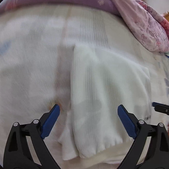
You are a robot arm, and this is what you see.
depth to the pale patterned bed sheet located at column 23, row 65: 17 cm.
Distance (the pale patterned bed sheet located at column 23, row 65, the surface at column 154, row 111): 55 cm.
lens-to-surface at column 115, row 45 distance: 27 cm.
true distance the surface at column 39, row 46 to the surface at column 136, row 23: 49 cm.
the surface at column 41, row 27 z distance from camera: 20 cm.
